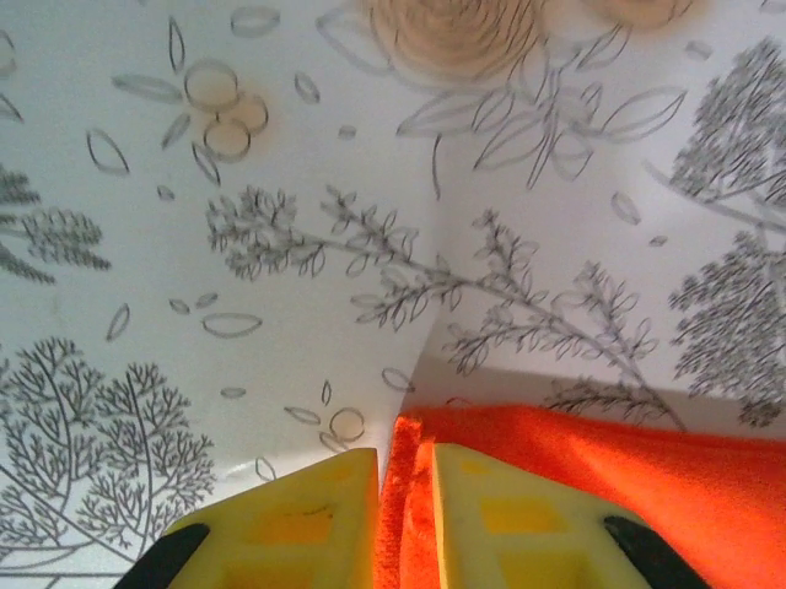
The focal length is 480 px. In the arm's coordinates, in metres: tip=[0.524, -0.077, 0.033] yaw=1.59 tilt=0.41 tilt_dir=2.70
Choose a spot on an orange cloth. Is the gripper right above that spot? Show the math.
Orange cloth: pixel (710, 491)
Where the gripper would land: (397, 450)
Offset right in the image ≈ 0.076 m
Offset up in the image ≈ -0.016 m
Image right, in the arm's axes = (cos(yaw), sin(yaw)) = (cos(1.59), sin(1.59)) = (-0.019, 1.000)
Image up, in the arm's axes = (-sin(yaw), cos(yaw)) = (-1.000, -0.019)
Move = offset right * image right + offset up * image up = 0.076 * (-0.019, 1.000) + (-0.016) * (-1.000, -0.019) = (0.015, 0.076) m
New position = tip + move = (0.524, -0.077) + (0.015, 0.076) = (0.539, -0.001) m
Length of the move = sqrt(0.015^2 + 0.076^2) = 0.077 m
Lined up (within 0.02 m)? 0.077 >= 0.02, so no
